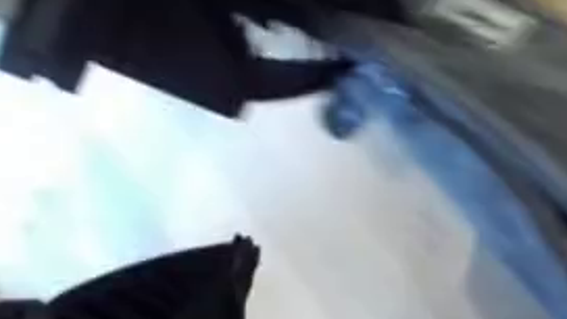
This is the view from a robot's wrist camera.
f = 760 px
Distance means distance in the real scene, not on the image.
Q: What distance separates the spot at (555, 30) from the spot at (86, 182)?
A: 11.9 in
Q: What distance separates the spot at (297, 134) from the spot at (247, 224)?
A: 2.3 in
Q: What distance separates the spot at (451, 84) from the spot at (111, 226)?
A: 11.3 in
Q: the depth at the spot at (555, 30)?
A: 11.6 in
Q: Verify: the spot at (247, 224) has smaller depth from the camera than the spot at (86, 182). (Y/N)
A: Y
